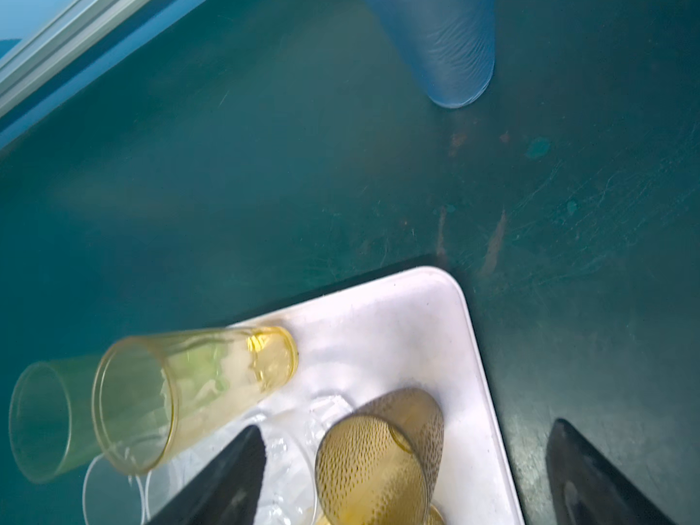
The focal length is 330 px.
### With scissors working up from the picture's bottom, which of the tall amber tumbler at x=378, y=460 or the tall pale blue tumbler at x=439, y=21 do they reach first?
the tall amber tumbler

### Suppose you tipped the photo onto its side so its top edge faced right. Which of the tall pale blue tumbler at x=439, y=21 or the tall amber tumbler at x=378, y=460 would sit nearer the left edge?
the tall amber tumbler

